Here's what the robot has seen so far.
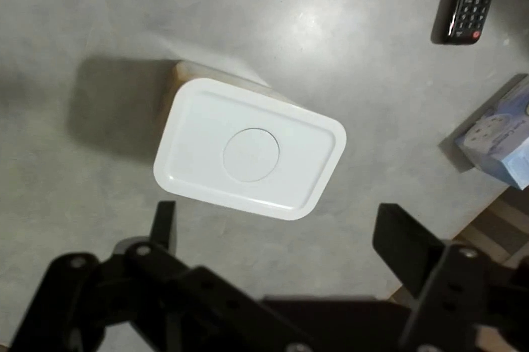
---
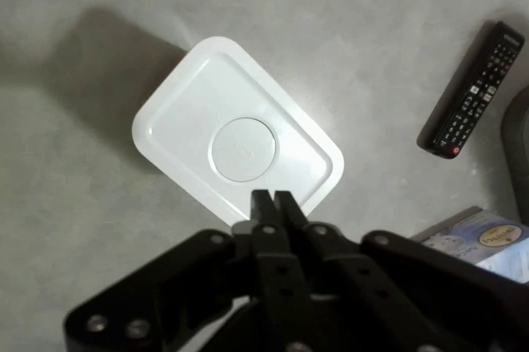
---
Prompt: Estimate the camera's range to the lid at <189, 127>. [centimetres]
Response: approximately 26.9 cm

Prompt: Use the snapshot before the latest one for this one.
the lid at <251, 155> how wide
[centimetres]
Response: approximately 10.6 cm

